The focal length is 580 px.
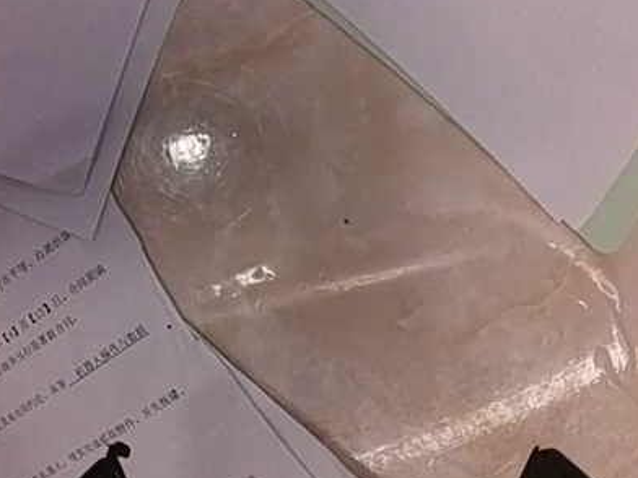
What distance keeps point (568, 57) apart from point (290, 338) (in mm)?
153

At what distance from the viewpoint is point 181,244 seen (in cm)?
20.0

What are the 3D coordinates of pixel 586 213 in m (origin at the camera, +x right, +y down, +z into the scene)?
(0.106, -0.009, 0.212)

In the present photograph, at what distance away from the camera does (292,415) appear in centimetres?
20.7

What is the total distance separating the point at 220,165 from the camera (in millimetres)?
199

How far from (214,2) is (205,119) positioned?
0.143 ft

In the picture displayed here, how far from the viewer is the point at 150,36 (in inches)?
7.61

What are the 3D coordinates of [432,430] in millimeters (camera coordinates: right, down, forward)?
(44, 75, 213)

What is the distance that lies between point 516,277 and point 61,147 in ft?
0.580

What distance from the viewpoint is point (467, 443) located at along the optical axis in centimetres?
21.5

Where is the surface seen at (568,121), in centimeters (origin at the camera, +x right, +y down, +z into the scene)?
(9.8, -4.5, 20.8)

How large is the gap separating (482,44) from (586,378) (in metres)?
0.141

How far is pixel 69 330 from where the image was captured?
19.8 cm

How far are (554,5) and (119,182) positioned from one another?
0.181 meters

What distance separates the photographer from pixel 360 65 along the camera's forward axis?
20.0cm

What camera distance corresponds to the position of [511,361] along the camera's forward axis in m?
0.214

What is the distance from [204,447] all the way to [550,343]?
140mm

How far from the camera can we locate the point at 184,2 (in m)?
0.193
